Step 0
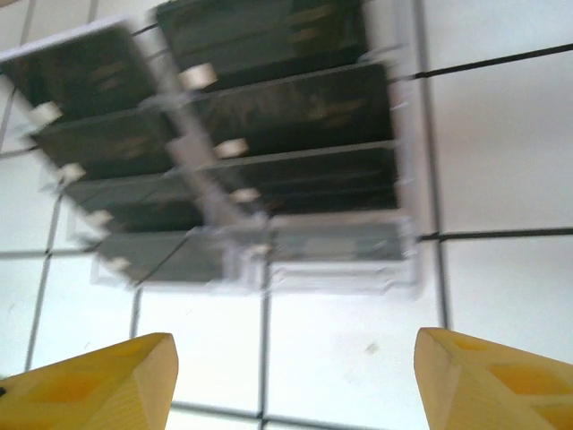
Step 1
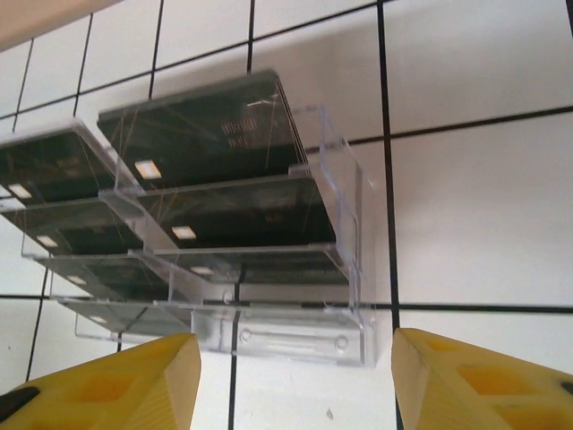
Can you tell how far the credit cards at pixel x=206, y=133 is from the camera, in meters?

around 0.139 metres

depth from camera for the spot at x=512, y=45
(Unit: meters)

around 0.198 metres

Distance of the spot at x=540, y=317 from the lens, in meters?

around 0.165 metres

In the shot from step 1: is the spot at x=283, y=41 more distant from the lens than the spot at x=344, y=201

yep

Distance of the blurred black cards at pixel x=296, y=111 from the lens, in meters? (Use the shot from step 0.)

around 0.143 metres

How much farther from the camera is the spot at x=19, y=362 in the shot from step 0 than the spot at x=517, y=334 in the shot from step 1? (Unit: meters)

0.107 metres

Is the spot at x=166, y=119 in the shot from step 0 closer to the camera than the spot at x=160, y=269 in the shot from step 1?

yep

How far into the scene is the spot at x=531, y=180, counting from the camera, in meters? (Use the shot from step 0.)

around 0.180 metres

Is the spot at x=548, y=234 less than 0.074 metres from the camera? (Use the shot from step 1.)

nope

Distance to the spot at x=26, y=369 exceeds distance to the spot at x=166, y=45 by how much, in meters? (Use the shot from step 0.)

around 0.124 metres

